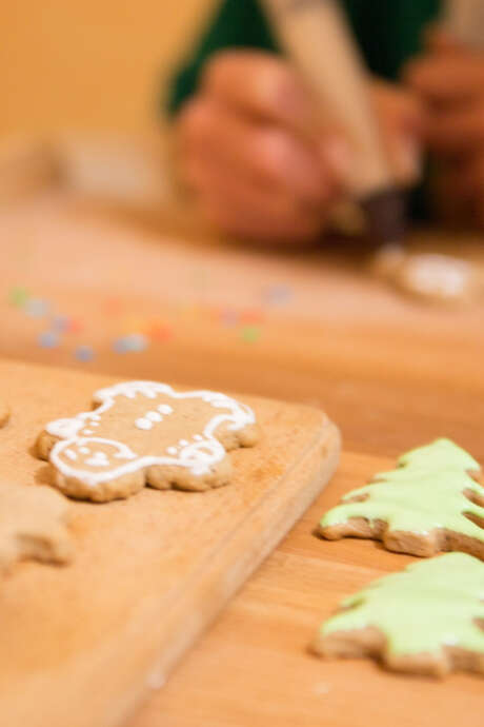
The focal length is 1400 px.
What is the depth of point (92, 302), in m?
0.72
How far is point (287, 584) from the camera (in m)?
0.46
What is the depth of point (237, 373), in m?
0.62
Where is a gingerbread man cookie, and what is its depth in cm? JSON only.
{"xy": [147, 440], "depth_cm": 48.7}
